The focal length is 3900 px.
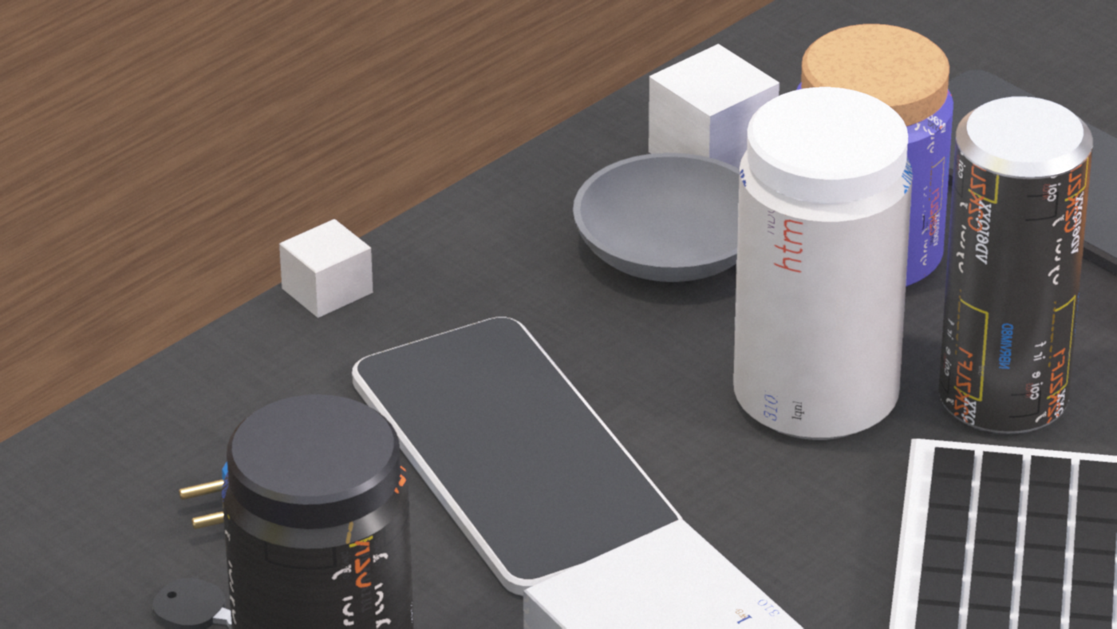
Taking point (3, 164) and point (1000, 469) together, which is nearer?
point (1000, 469)

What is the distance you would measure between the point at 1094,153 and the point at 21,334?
1436 mm

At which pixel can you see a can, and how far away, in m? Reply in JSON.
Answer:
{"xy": [1014, 264], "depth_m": 1.521}

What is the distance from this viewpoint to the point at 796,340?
5.052ft

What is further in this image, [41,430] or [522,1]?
[522,1]

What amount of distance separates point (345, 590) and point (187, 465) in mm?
197

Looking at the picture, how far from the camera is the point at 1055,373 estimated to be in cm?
156.1

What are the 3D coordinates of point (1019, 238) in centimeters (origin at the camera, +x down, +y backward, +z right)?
(-3.0, -151.4, 17.9)

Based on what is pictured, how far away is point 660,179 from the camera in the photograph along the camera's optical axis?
1700 millimetres

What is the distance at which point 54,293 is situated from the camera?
3.041 metres

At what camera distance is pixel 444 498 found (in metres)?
1.537

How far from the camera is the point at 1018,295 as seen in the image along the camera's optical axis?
153.0 cm

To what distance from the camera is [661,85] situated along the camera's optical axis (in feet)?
5.611

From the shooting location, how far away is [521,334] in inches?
63.73

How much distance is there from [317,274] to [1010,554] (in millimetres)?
324

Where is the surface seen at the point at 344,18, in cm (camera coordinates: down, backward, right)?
(-25.4, -335.4, -18.4)

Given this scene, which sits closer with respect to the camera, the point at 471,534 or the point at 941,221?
the point at 471,534

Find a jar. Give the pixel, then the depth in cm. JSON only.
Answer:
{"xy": [317, 518], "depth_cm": 136.6}

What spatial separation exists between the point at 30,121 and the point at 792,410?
176.3 cm
